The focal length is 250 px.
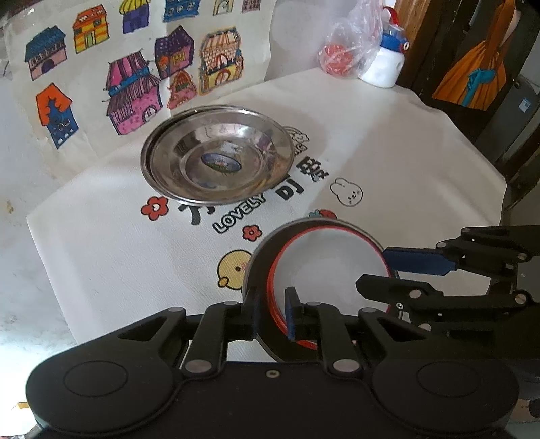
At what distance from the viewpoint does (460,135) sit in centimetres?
43.0

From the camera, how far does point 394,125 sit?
1.273ft

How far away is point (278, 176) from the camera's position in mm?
243

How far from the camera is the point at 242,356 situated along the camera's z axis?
191 millimetres

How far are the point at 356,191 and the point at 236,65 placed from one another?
0.265 meters

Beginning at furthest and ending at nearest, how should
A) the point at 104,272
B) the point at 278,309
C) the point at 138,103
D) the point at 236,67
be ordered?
the point at 236,67 → the point at 138,103 → the point at 104,272 → the point at 278,309

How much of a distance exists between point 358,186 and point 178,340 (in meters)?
0.279

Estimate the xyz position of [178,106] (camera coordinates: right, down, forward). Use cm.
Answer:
(-13.6, -18.5, 31.6)

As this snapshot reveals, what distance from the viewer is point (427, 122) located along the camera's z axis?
16.49 inches

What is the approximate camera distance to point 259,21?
0.290 metres

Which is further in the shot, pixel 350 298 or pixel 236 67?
pixel 236 67

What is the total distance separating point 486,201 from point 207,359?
1.643 ft

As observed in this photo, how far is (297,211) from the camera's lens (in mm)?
269

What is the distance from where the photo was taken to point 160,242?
0.231m

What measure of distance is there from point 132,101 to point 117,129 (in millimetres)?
43

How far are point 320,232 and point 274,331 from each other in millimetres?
76

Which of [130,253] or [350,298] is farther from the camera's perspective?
[130,253]

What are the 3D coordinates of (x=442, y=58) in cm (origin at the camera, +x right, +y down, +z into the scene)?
(55.9, -57.6, 53.4)

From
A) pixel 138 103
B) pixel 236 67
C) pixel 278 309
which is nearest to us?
pixel 278 309

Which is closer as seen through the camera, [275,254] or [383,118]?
[275,254]

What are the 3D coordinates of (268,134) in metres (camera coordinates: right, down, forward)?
(-0.004, -0.117, 0.286)

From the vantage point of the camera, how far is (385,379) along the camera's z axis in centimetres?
5.0

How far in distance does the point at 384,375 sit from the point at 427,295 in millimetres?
83
